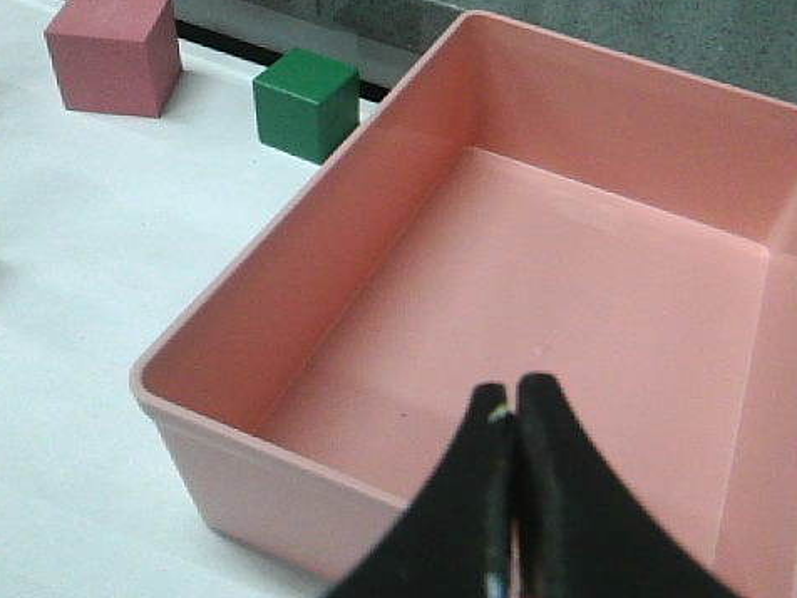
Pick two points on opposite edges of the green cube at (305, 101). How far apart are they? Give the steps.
True size ≈ 6.5 cm
Edges: (289, 151), (320, 56)
Size in pixels = √((320 - 289)² + (151 - 56)²) = 100 px
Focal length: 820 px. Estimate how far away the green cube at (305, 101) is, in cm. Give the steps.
Distance from the camera = focal length · true size / size in pixels = 820 · 6.5 / 100 = 53.3 cm
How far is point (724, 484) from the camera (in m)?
0.398
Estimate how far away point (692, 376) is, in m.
0.443
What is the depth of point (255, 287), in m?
0.348
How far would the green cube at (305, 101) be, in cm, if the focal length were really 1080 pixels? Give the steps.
Distance from the camera = focal length · true size / size in pixels = 1080 · 6.5 / 100 = 70.2 cm
